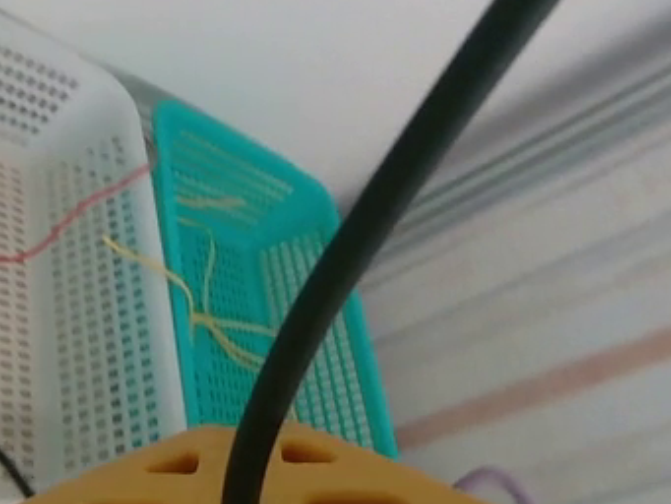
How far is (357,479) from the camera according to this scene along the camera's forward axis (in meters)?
0.078

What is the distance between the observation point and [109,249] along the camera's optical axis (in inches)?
22.34

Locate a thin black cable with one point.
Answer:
[453,101]

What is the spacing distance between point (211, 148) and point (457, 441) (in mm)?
456

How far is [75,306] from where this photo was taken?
56.2cm

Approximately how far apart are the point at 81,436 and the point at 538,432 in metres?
0.535

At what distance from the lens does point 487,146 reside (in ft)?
3.216

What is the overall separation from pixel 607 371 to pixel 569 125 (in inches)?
10.89

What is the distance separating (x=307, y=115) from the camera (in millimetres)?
864

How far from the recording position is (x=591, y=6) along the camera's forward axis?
2.734 ft

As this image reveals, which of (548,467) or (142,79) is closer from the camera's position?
(142,79)

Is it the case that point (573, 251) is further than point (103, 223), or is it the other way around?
point (573, 251)

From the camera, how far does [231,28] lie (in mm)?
700

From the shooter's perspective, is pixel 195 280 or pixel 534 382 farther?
pixel 534 382

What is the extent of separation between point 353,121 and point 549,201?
24.5 centimetres

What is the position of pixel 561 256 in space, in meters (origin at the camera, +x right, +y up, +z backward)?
(0.251, -0.003, -0.908)

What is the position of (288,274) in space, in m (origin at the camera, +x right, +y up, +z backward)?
(-0.052, -0.023, -0.821)

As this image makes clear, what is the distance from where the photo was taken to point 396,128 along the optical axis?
94.4 centimetres
